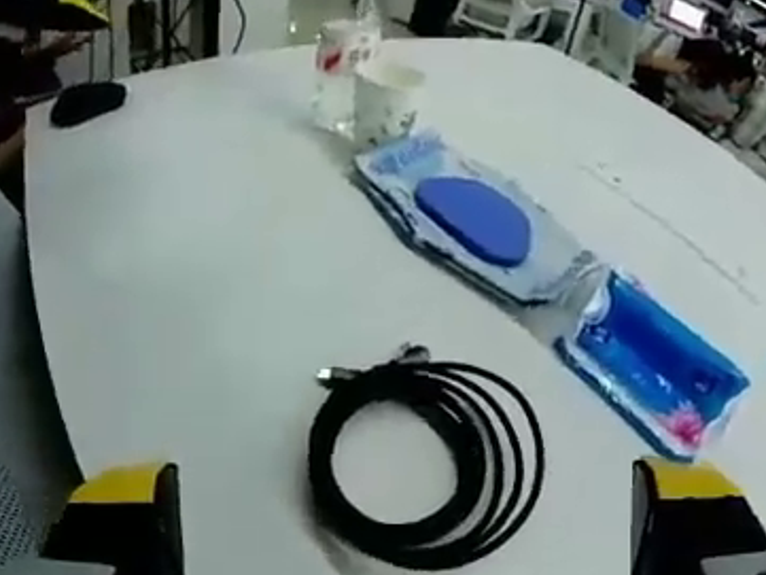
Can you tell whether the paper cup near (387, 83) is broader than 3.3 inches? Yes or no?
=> no
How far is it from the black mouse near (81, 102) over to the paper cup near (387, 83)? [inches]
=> around 14.4 inches
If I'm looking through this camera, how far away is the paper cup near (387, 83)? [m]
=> around 0.402 metres
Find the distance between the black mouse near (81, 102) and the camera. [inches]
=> around 15.8 inches
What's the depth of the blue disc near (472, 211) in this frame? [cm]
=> around 36.8 centimetres
